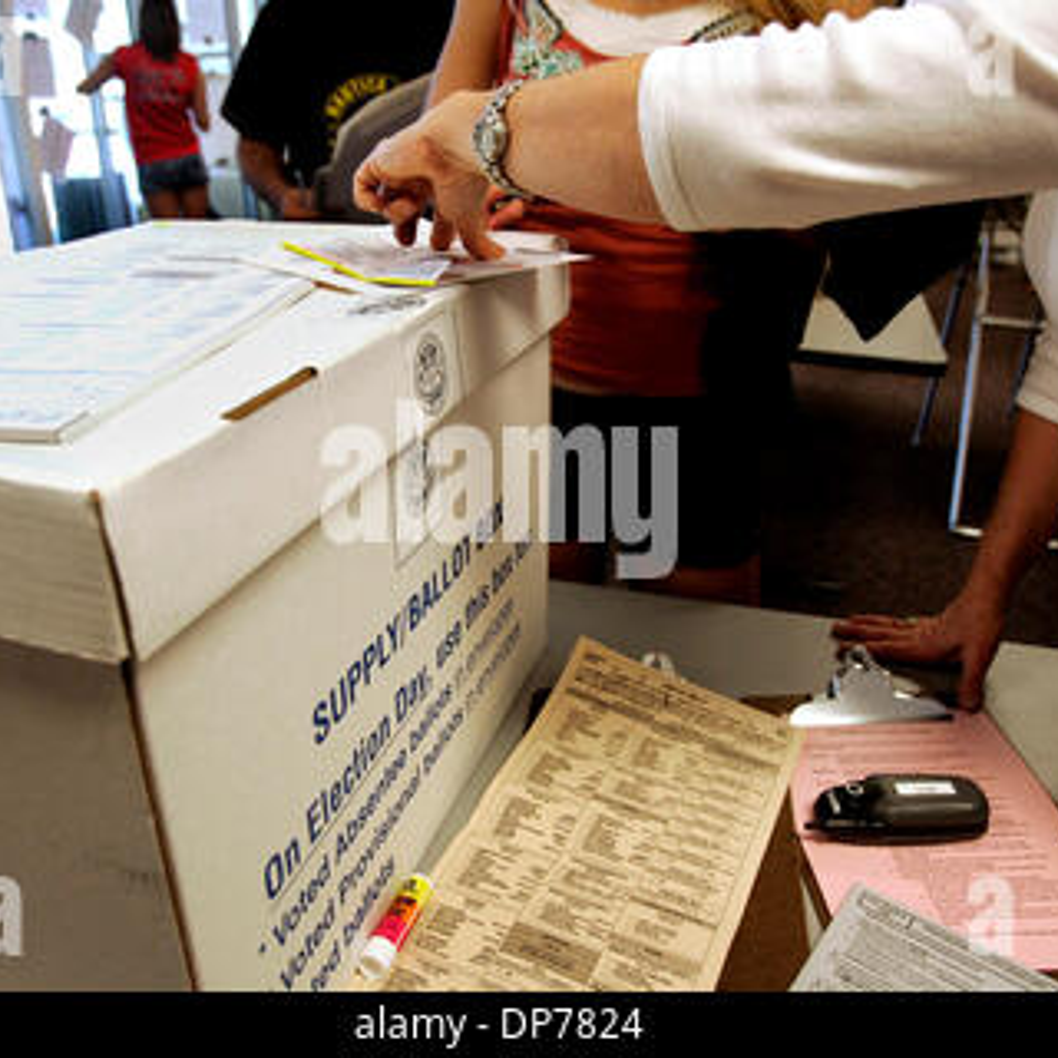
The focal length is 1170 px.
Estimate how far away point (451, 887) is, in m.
0.666
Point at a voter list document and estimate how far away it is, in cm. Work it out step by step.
Position in the image: (610, 841)
Endpoints: (395, 990), (758, 712)
Span in pixels = sqrt((758 - 395)^2 + (990 - 712)^2) = 457 px
Real span: about 27.3 cm
Distance from the camera = focal length * real span / span in pixels = 1170 * 27.3 / 457 = 69.9 cm
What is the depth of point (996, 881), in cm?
69.5
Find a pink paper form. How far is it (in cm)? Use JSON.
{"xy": [983, 871], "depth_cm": 70.2}
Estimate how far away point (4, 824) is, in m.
0.509
